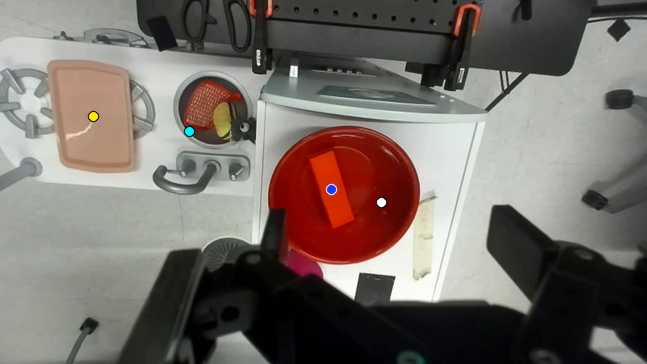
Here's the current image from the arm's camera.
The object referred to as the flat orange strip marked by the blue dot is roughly 9 centimeters long.
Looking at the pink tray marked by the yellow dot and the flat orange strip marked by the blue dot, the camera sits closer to the flat orange strip.
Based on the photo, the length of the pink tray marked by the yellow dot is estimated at 22 centimeters.
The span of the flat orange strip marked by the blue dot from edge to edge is 3 centimeters.
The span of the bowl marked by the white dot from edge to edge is 16 centimeters.
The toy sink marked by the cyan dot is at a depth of 78 centimeters.
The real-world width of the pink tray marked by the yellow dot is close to 15 centimeters.
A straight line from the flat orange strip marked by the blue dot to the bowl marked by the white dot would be 6 centimeters long.
